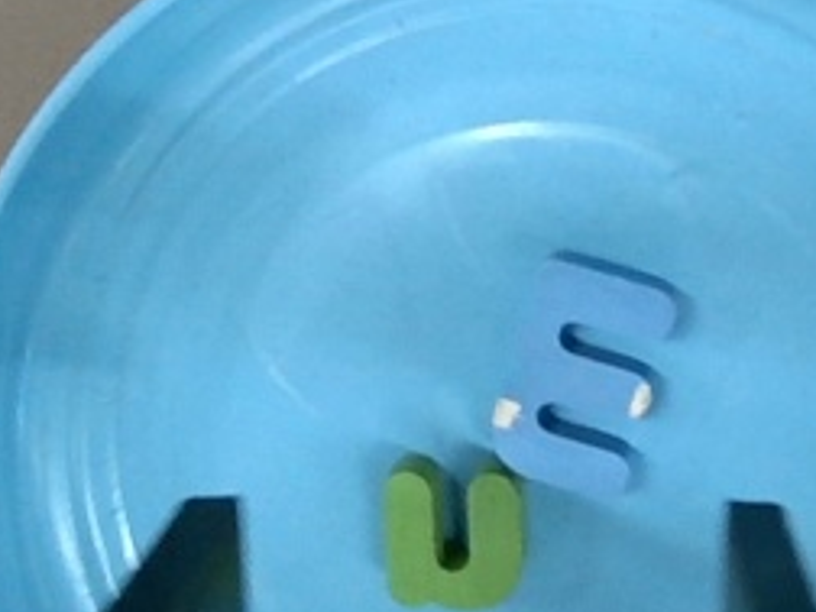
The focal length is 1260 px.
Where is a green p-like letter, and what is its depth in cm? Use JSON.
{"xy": [464, 571], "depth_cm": 21.0}
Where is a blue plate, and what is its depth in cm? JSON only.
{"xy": [257, 254], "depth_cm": 21.2}
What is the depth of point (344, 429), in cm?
21.6
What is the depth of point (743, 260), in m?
0.201
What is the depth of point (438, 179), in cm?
20.7
